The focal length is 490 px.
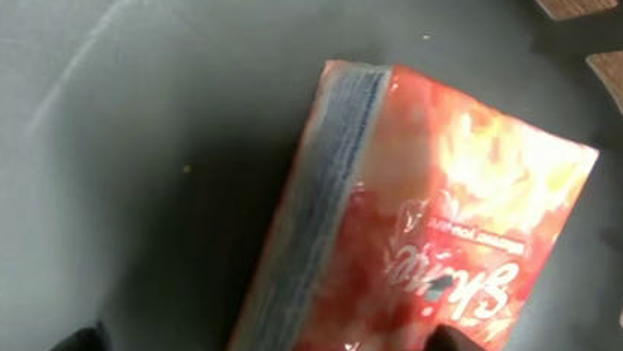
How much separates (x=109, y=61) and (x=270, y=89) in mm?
31

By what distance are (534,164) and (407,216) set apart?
0.027 metres

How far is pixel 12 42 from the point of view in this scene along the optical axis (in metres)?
0.082

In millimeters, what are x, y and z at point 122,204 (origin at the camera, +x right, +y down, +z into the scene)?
(-37, 6, 93)

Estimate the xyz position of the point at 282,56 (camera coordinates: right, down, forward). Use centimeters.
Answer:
(-0.6, -2.4, 9.8)

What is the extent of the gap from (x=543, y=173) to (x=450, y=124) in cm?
2.3

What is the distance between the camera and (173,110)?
0.093m

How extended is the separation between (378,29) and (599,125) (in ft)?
0.173

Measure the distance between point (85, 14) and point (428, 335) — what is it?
8.6 cm

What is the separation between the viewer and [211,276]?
0.102 m

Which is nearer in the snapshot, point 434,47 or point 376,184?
point 376,184

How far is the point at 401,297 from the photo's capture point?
8.7 cm

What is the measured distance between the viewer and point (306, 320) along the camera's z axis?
83mm

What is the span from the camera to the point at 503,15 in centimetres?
10.2

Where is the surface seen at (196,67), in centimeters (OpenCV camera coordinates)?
(-2.2, -2.1, 9.3)

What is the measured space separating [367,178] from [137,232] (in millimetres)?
47

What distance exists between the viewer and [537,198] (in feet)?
0.307

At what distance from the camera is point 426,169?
0.275ft

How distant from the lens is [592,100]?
107 millimetres
